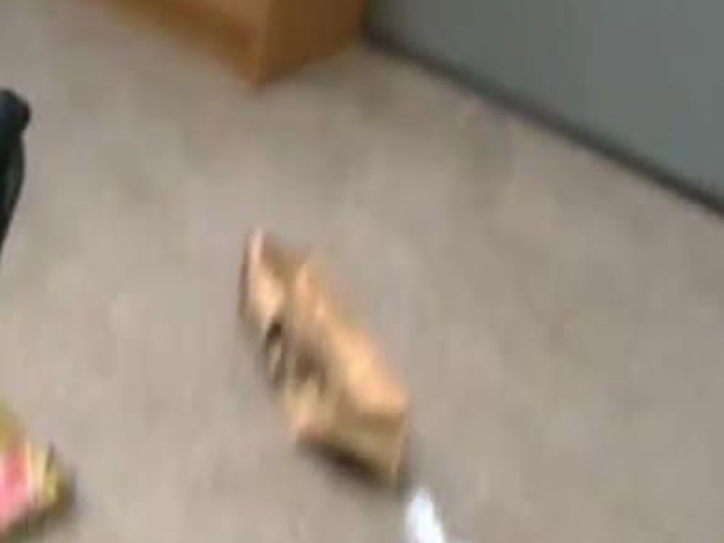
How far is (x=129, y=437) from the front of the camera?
542 mm

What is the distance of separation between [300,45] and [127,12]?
21.0cm

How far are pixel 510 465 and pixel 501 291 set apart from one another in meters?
0.204

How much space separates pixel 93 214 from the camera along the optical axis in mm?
714

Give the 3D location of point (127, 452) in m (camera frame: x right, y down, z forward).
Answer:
(-0.136, 0.078, 0.531)

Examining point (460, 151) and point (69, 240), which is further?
point (460, 151)

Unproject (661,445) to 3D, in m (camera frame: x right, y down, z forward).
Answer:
(0.223, 0.096, 0.690)

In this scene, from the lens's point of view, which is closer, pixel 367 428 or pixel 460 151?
pixel 367 428

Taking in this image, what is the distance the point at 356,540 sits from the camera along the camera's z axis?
53.1 cm

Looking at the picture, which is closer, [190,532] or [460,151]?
[190,532]

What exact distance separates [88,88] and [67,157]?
0.131 meters

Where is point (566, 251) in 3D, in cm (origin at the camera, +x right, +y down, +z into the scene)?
(20.1, -1.6, 90.2)

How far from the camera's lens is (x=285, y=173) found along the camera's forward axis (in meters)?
0.864

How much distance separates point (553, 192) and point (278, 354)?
490 millimetres

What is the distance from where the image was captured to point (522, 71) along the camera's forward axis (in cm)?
121.2

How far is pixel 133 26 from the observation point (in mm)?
1047

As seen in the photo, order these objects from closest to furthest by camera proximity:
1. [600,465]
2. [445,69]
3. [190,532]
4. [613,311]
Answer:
1. [190,532]
2. [600,465]
3. [613,311]
4. [445,69]

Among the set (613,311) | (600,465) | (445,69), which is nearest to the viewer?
(600,465)

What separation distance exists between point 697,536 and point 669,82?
62.6cm

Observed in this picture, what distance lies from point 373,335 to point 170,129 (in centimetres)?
29.2

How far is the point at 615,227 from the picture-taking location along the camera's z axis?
979 millimetres

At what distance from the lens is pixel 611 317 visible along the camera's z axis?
0.825m

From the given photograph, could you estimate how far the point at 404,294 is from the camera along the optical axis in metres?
0.752
